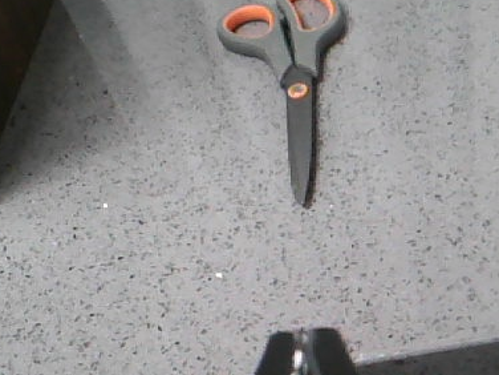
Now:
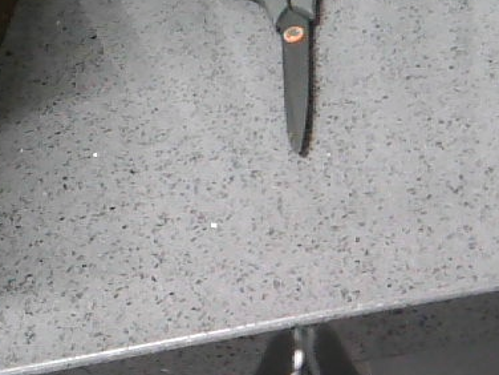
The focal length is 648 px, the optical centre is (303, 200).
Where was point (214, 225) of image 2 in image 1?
[219, 275]
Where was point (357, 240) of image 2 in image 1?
[359, 290]
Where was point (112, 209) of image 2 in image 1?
[120, 259]
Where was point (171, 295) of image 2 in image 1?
[177, 345]
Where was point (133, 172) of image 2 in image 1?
[141, 222]
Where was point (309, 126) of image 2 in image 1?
[313, 179]
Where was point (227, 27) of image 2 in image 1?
[234, 83]
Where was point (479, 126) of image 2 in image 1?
[477, 180]
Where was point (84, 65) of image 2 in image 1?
[95, 119]
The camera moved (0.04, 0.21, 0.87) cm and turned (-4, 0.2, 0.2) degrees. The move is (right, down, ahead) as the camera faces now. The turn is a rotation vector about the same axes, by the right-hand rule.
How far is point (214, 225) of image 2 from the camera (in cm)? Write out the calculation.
In image 1: (219, 275)
Lens distortion: small
Corrected for the turn = (219, 275) rotated by (4, -0.2, -0.2) degrees = (217, 230)
Disparity in y = 230 − 225 = 5 px, too small to triangulate
Depth by eye ≈ 27.5 cm
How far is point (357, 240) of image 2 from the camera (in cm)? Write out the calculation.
In image 1: (359, 290)
Lens distortion: small
Corrected for the turn = (359, 290) rotated by (4, -0.2, -0.2) degrees = (357, 244)
Disparity in y = 244 − 240 = 4 px, too small to triangulate
Depth by eye ≈ 25.5 cm
